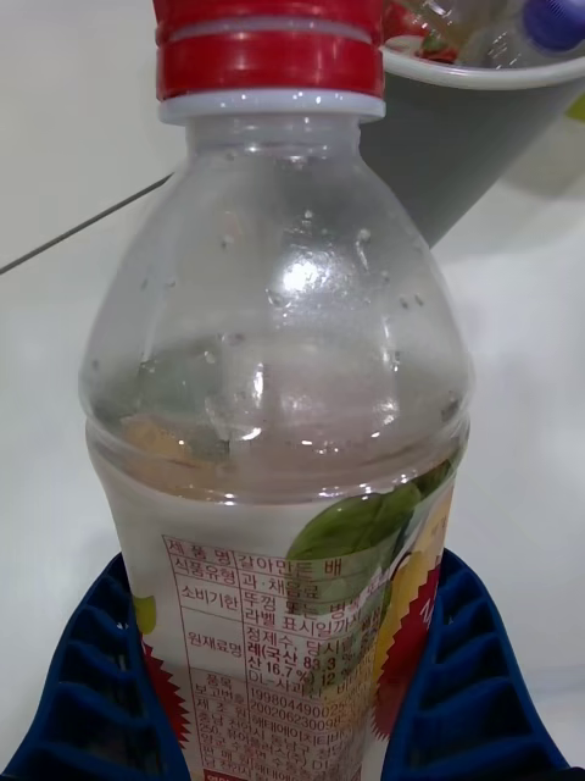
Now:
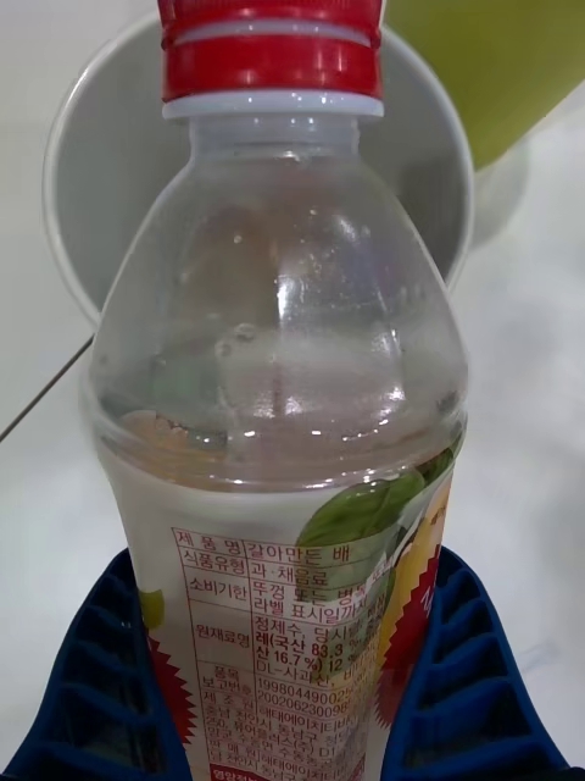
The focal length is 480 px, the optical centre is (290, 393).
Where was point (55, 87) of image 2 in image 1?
out of view
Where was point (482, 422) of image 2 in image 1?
[561, 384]
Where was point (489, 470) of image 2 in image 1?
[561, 438]
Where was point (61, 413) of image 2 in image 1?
[105, 251]
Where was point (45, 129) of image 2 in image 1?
out of view
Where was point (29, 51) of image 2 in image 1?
out of view
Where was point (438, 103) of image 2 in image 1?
out of view
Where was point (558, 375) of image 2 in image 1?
out of view
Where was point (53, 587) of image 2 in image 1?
[36, 433]
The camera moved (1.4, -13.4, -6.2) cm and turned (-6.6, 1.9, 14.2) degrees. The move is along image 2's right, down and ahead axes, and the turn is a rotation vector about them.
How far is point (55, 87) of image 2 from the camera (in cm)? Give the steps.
Same point in image 1: out of view, so can't triangulate
Depth: about 45.1 cm
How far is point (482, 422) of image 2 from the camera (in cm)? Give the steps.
Same point in image 1: (561, 384)
Lens distortion: small
With the camera's turn undone = (561, 384) rotated by (6.6, -1.9, -14.2) degrees = (528, 265)
Disparity in y = 265 - 422 = -157 px
Pixels from centre = 265 - 393 = -128 px
Depth = (focal length * move down - pixels from centre * move ahead) / disparity = (480 * (-13.4) - (-128) * (-6.2)) / (-157) = (-6432 - 793.6) / (-157) = -7225.6 / (-157) = 46.0 cm
